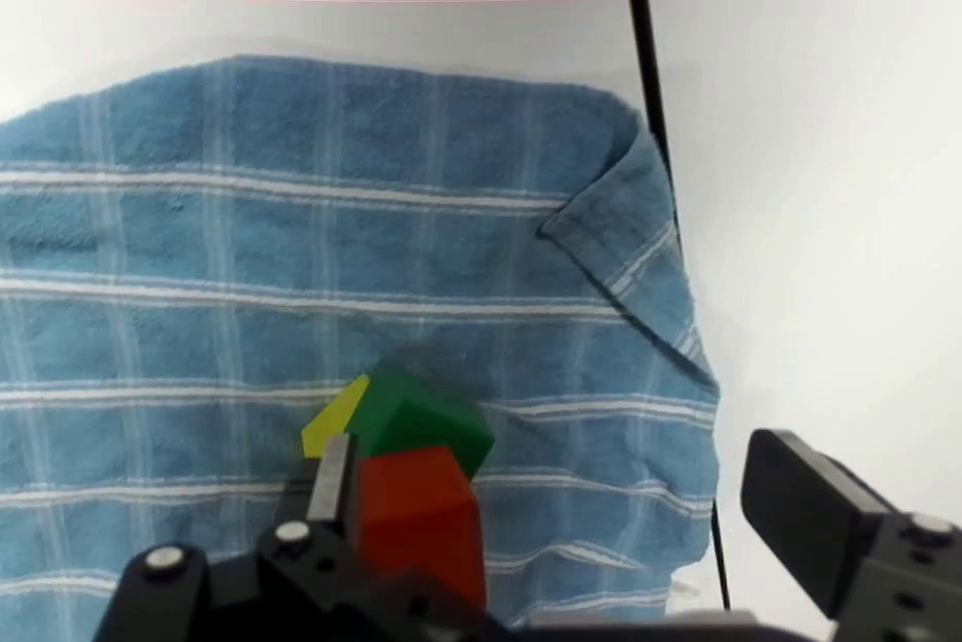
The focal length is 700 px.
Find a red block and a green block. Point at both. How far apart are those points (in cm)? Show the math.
Red block: pixel (413, 527), depth: about 25.6 cm
Green block: pixel (408, 415), depth: about 31.1 cm
Difference across the image: about 3.7 cm
Depth difference = 31.1 - 25.6 = 5.5 cm
Total distance = sqrt(difference across the image^2 + depth difference^2) = sqrt(3.7^2 + 5.5^2) = 6.6 cm
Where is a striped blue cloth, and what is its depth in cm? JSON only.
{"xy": [74, 307], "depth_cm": 34.3}
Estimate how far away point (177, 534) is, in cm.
39.6
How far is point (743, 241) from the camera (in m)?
0.399
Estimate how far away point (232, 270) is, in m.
0.346
